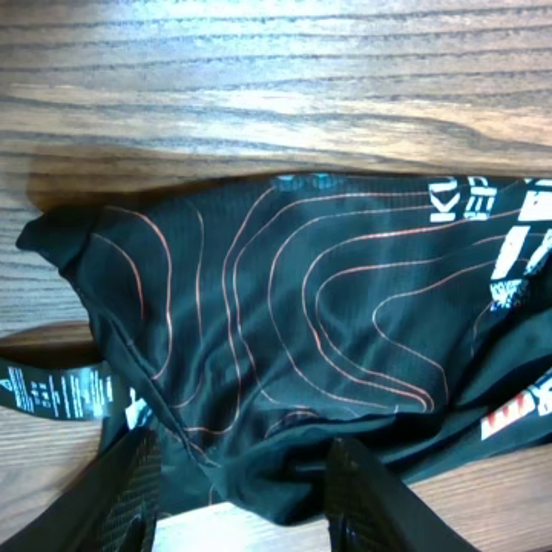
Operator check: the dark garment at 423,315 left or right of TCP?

Right

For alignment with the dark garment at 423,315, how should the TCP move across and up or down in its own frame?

Right by 72 millimeters, down by 30 millimeters

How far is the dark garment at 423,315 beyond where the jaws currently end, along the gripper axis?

103 millimeters

